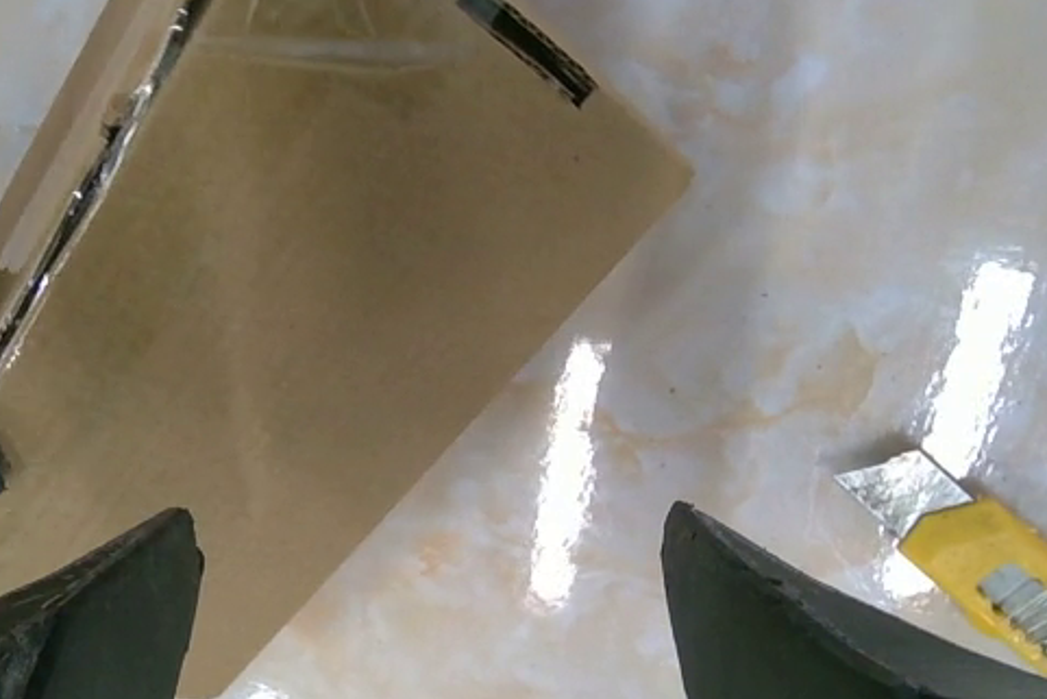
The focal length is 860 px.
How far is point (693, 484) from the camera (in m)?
0.210
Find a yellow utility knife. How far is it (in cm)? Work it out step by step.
Location: (1017, 591)
Edges: (969, 617), (1039, 533)
Size in the image = sqrt((1039 - 969)**2 + (617 - 533)**2) = 109 px
True size ~ 2.4 cm
Depth = focal length * true size / size in the image = 860 * 2.4 / 109 = 18.9 cm
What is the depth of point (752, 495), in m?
0.207
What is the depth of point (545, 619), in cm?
23.2
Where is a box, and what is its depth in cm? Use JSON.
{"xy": [240, 303], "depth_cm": 14.8}
